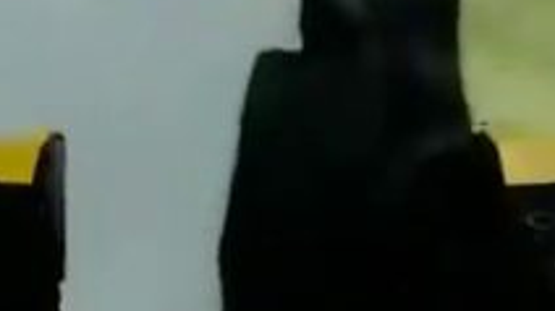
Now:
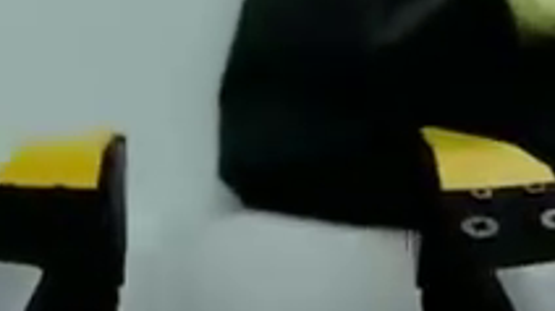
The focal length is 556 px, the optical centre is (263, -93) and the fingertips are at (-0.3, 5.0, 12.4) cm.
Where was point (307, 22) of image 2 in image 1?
[297, 184]
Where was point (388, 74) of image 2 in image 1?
[378, 231]
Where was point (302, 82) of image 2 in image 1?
[296, 240]
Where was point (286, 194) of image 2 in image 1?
out of view
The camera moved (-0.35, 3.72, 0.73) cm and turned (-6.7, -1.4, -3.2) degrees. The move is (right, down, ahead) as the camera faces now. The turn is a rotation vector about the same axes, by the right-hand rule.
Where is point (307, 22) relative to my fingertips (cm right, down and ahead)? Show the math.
Match in image 1: (297, 184)
Lens distortion: too large to triangulate
Depth by eye ~ 16.2 cm
Right of the camera = (x - centre x) * depth / focal length = (307 - 263) * 16.2 / 556 = 1.3 cm
Down from the camera = (y - centre y) * depth / focal length = (22 - (-93)) * 16.2 / 556 = 3.4 cm
Offset = (right, down, depth) - fingertips = (1.3, 3.4, 16.2) - (-0.3, 5.0, 12.4) = (1.6, -1.6, 3.8) cm
Between the fingers? no
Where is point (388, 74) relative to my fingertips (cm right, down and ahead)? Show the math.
Match in image 1: (378, 231)
Lens distortion: too large to triangulate
Depth by eye ~ 14.8 cm
Right of the camera ~ 3.5 cm
Down from the camera ~ 4.7 cm
Offset = (right, down, depth) - fingertips = (3.5, 4.7, 14.8) - (-0.3, 5.0, 12.4) = (3.8, -0.3, 2.4) cm
Between the fingers? no
